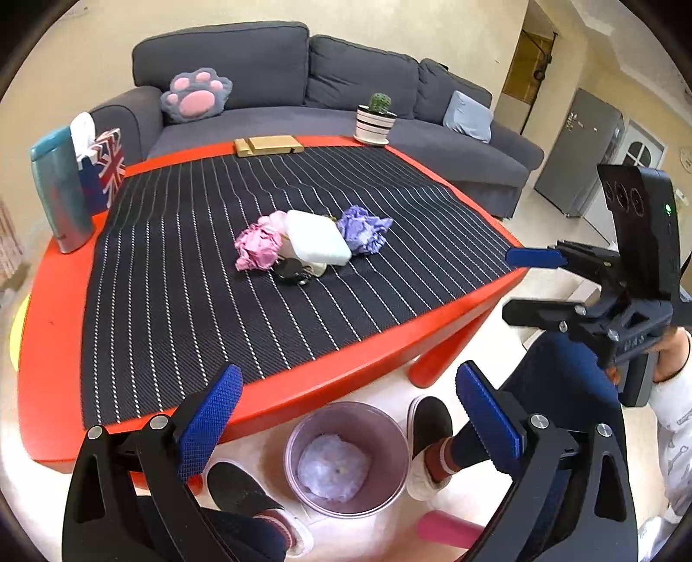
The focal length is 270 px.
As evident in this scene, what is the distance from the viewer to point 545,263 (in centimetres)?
18.8

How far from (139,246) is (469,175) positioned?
1.327 meters

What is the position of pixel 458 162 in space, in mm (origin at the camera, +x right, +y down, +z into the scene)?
(498, -593, 1030)

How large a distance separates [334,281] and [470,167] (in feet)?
3.912

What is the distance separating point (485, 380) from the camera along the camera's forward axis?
0.090 meters

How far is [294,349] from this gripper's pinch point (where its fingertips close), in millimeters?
74

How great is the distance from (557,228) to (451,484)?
2.588 meters

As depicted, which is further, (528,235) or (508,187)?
(528,235)

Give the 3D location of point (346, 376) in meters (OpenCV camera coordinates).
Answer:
(-0.002, 0.061, 0.188)

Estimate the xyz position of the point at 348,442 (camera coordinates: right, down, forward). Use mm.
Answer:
(-1, 337, 532)

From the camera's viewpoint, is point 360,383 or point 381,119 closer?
point 360,383

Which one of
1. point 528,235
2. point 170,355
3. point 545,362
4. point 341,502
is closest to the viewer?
point 170,355

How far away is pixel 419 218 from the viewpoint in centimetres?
36.1

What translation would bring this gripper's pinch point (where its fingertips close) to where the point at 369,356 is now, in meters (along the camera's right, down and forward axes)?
(0.016, 0.014, 0.071)

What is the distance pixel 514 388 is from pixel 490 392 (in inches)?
12.70

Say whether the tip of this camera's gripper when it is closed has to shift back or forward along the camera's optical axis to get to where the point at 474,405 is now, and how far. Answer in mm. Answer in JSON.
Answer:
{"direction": "back", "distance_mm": 42}

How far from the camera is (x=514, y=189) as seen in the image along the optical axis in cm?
144.3

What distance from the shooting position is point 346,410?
0.451m

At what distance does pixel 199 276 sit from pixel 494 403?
0.243 meters

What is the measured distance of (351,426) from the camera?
50.1cm

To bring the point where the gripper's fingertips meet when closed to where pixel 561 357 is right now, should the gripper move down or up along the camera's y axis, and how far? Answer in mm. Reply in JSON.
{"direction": "down", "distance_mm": 45}

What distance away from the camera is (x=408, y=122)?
1112mm

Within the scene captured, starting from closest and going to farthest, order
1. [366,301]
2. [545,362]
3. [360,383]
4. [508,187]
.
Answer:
[360,383]
[366,301]
[545,362]
[508,187]

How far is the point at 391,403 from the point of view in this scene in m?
0.661

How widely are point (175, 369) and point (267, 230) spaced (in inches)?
5.52

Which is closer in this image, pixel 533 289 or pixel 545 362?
pixel 545 362

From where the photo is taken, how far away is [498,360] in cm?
82.4
